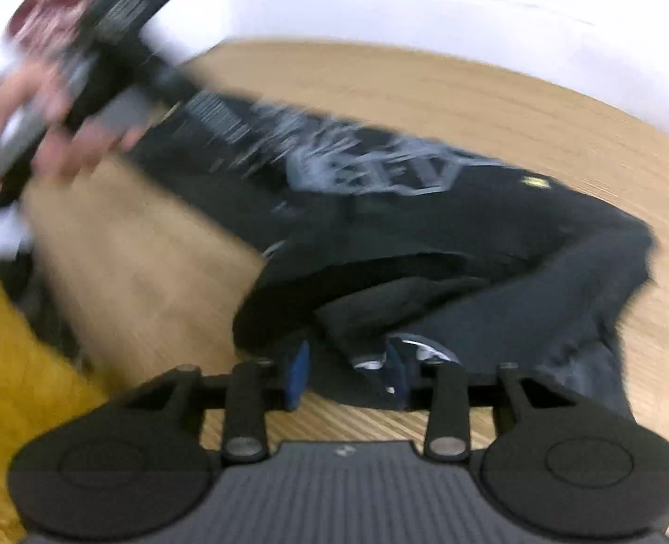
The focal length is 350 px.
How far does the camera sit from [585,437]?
0.051 metres

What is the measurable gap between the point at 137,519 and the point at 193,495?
11 mm

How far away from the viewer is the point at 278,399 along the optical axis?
8.9 cm

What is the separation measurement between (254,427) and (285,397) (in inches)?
0.89

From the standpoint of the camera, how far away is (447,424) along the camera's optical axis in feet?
0.215

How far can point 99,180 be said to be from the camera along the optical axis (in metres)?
0.396

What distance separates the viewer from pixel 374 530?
0.039 m

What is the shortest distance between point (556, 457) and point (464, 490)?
0.068 feet

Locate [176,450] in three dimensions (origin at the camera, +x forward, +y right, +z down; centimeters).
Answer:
(5.5, -3.1, 3.3)

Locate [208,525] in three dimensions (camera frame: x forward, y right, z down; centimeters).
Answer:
(3.9, -1.9, 3.7)

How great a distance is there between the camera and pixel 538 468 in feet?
0.153

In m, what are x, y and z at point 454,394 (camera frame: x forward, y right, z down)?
(0.078, 0.030, 0.030)

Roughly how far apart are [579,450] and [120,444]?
91mm

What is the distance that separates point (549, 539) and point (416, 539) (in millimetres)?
20

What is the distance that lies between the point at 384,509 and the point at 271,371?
62 mm

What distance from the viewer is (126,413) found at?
65 mm

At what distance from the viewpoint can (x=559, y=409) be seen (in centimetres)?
6.2

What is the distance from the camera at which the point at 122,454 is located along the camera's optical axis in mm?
51
